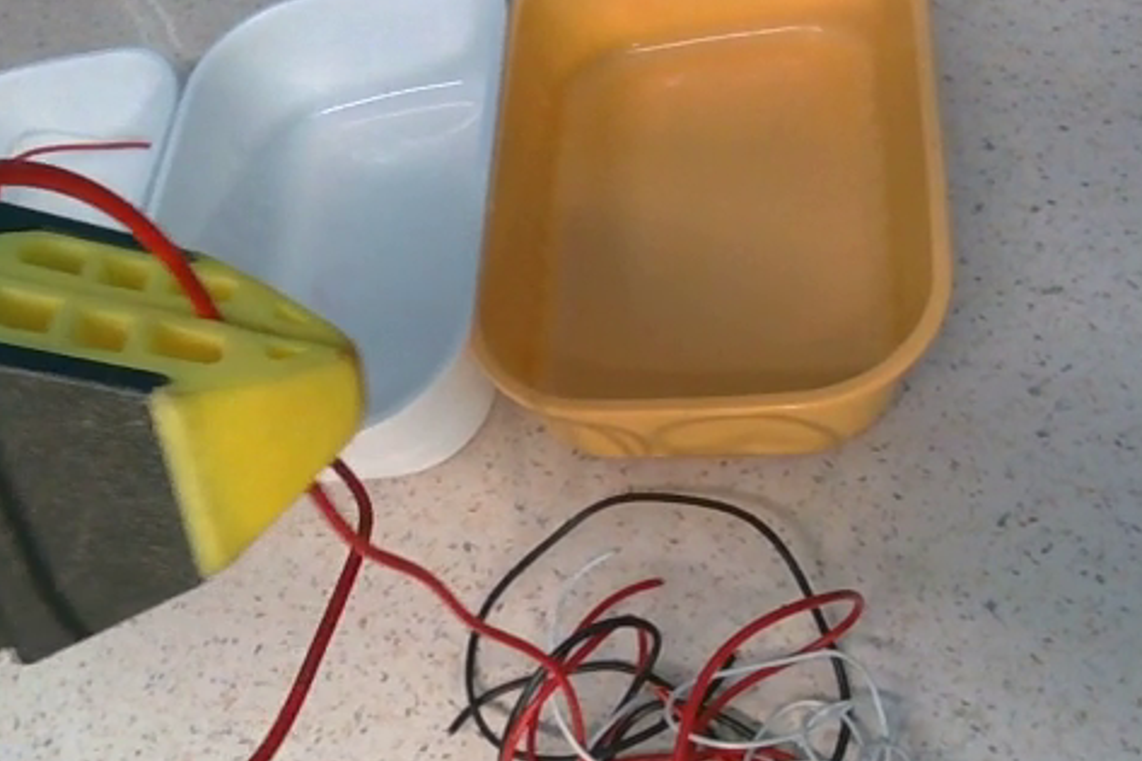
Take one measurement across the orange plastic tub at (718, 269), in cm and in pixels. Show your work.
Real size ≈ 16.2 cm
Edge pixels: (496, 173), (942, 173)
Size in pixels = 942 − 496 = 446 px
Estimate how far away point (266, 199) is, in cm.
48.4
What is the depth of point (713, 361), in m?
0.379
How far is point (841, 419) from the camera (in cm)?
31.5
